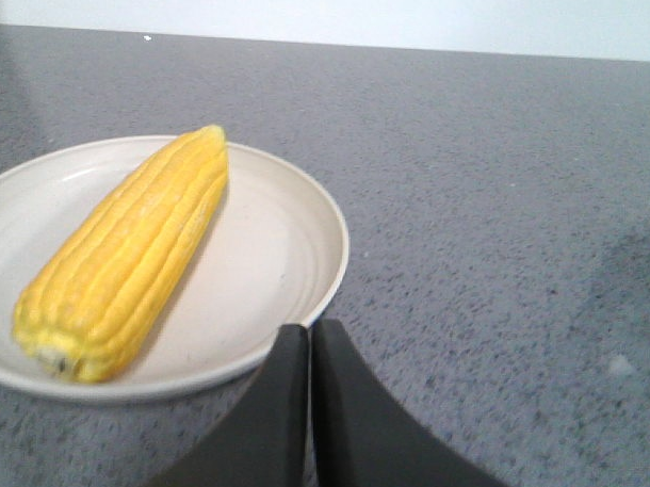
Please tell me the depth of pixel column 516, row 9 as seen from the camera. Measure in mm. That's 591 mm.
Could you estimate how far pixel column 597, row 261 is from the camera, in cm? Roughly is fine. Close to 32 cm.
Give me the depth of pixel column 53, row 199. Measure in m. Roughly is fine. Around 0.29 m.
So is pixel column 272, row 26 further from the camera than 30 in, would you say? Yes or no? no
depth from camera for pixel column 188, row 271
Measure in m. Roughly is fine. I'd estimate 0.27 m.
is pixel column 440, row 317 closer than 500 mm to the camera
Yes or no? yes
